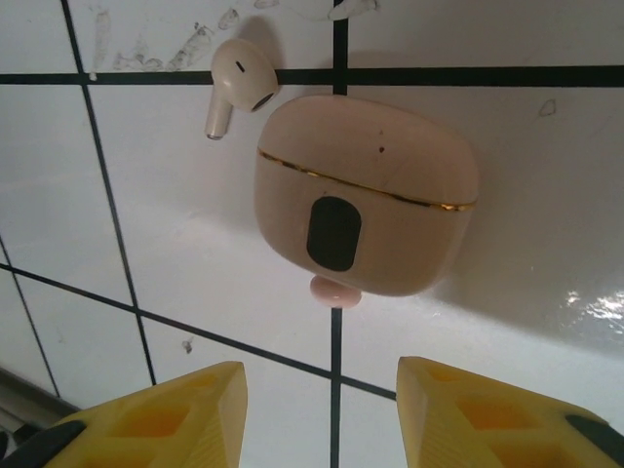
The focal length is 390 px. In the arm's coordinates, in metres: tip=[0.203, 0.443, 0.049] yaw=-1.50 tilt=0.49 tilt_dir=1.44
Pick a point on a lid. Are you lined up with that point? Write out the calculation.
Lid: at (369, 145)
Where the gripper would land: (369, 311)
Offset right in the image ≈ 0.006 m
Offset up in the image ≈ 0.055 m
Image right, in the arm's axes = (cos(yaw), sin(yaw)) = (cos(-1.50), sin(-1.50)) = (0.071, -0.997)
Image up, in the arm's axes = (-sin(yaw), cos(yaw)) = (0.997, 0.071)
Move = offset right · image right + offset up · image up = 0.006 · (0.071, -0.997) + 0.055 · (0.997, 0.071) = (0.055, -0.002) m
Target = tip + move = (0.203, 0.443) + (0.055, -0.002) = (0.258, 0.441) m
Distance to move = √(0.055² + (-0.002)²) = 0.055 m
Lined up (within 0.02 m)? 0.055 ≥ 0.02, so no
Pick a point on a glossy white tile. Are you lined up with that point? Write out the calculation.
Glossy white tile: at (57, 231)
Where the gripper would land: (369, 311)
Offset right in the image ≈ -0.156 m
Offset up in the image ≈ 0.006 m
Image right, in the arm's axes = (cos(yaw), sin(yaw)) = (cos(-1.50), sin(-1.50)) = (0.071, -0.997)
Image up, in the arm's axes = (-sin(yaw), cos(yaw)) = (0.997, 0.071)
Move = offset right · image right + offset up · image up = -0.156 · (0.071, -0.997) + 0.006 · (0.997, 0.071) = (-0.005, 0.156) m
Target = tip + move = (0.203, 0.443) + (-0.005, 0.156) = (0.198, 0.599) m
Distance to move = √((-0.005)² + 0.156²) = 0.156 m
Lined up (within 0.02 m)? 0.156 ≥ 0.02, so no
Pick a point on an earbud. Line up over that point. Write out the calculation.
Earbud: at (244, 73)
Where the gripper would land: (369, 311)
Offset right in the image ≈ -0.034 m
Offset up in the image ≈ 0.071 m
Image right, in the arm's axes = (cos(yaw), sin(yaw)) = (cos(-1.50), sin(-1.50)) = (0.071, -0.997)
Image up, in the arm's axes = (-sin(yaw), cos(yaw)) = (0.997, 0.071)
Move = offset right · image right + offset up · image up = -0.034 · (0.071, -0.997) + 0.071 · (0.997, 0.071) = (0.068, 0.039) m
Target = tip + move = (0.203, 0.443) + (0.068, 0.039) = (0.271, 0.482) m
Distance to move = √(0.068² + 0.039²) = 0.078 m
Lined up already (within 0.02 m)? 0.078 ≥ 0.02, so no
